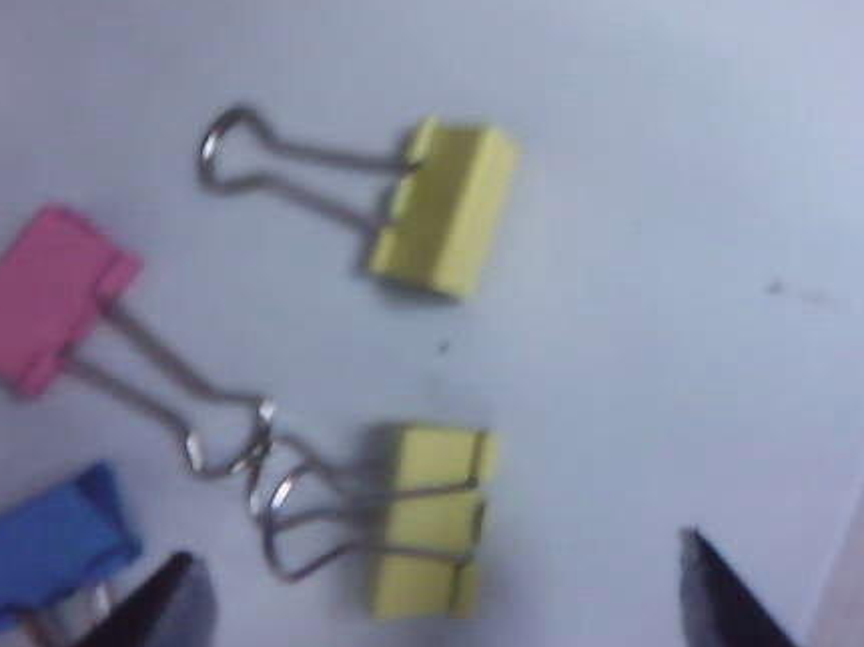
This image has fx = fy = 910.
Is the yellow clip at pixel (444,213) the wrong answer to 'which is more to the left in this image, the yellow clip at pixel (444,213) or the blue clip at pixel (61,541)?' yes
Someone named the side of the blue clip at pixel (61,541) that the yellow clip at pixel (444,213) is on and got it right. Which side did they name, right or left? right
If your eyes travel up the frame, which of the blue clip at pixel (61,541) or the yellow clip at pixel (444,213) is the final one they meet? the yellow clip
